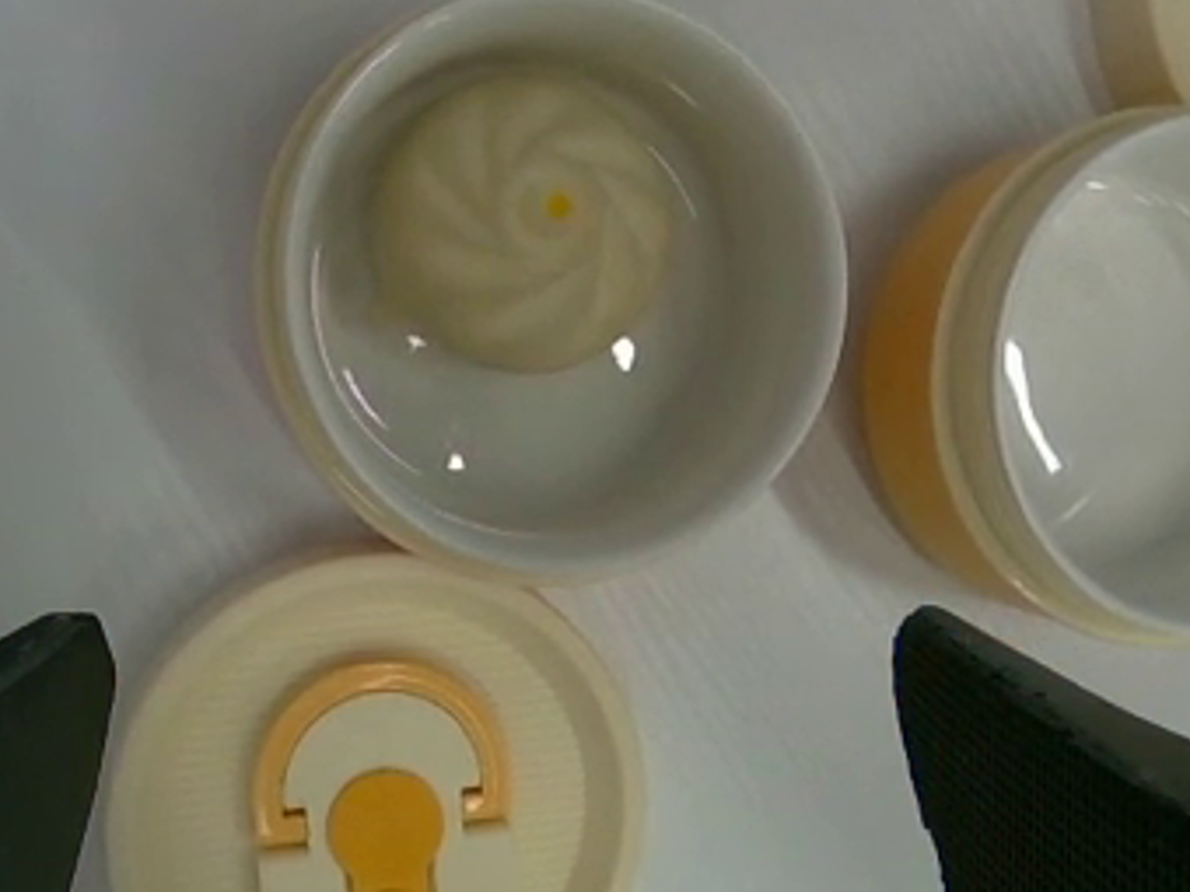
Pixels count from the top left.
camera depth of the round lunch box bowl @ column 575, row 470:
297 mm
